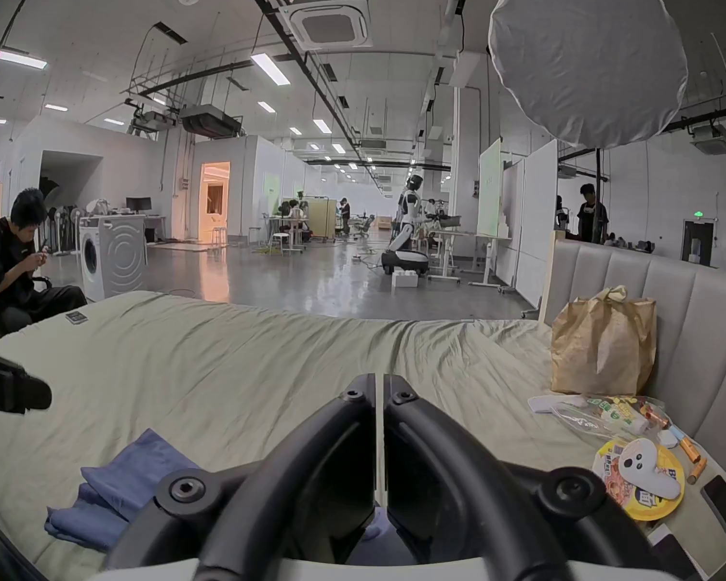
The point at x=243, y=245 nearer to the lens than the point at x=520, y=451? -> No
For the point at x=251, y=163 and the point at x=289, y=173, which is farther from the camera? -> The point at x=289, y=173
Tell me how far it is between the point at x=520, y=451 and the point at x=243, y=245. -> 6.99 metres
